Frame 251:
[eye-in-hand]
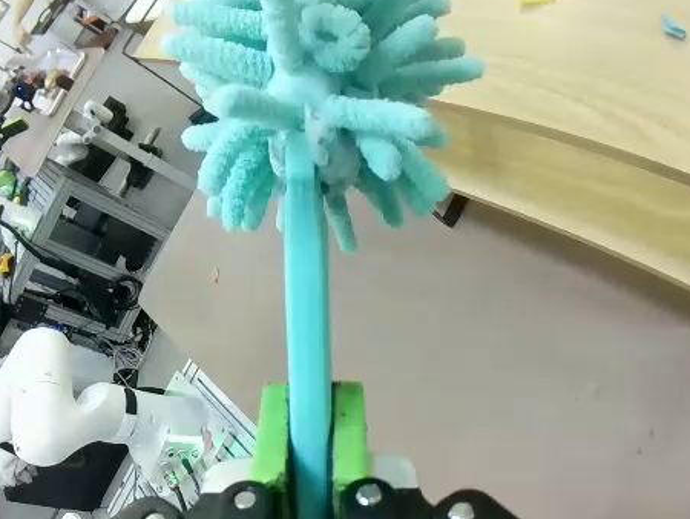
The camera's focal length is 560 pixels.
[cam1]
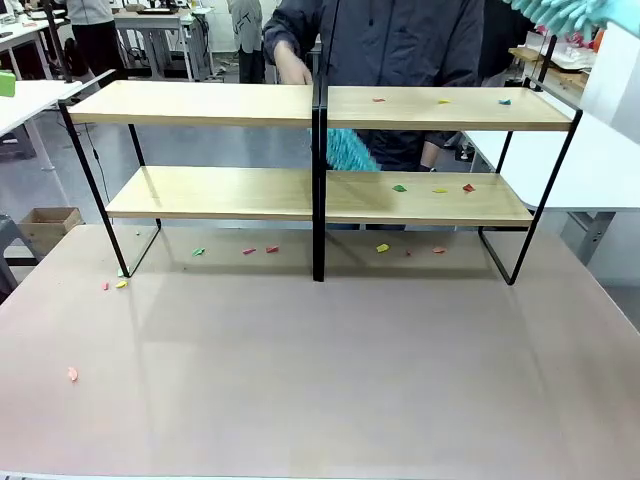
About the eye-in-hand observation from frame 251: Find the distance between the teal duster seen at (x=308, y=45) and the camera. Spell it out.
one hundred eleven millimetres
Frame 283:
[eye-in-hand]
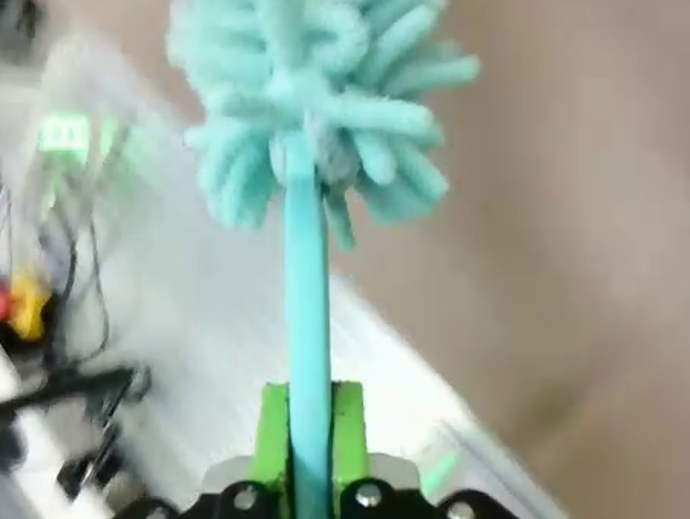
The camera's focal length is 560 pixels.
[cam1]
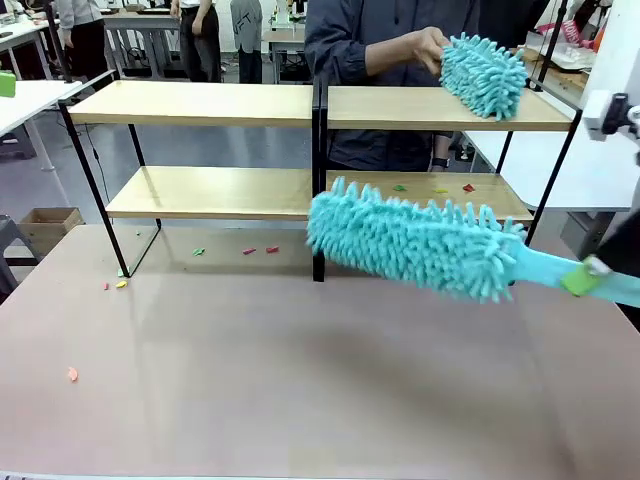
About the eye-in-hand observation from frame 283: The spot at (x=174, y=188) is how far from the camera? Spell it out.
seven hundred eight millimetres
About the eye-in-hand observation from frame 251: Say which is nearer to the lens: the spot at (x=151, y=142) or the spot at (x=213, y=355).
the spot at (x=213, y=355)
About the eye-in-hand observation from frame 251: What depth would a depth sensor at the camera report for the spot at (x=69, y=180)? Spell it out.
two thousand sixty-five millimetres
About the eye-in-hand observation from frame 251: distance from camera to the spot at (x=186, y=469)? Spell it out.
nine hundred ninety-seven millimetres
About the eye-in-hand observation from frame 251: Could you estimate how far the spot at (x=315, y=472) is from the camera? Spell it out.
one hundred eighteen millimetres
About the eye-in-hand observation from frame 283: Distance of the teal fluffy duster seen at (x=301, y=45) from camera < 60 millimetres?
nope
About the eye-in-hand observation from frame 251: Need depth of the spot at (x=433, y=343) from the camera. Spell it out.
six hundred ninety-five millimetres
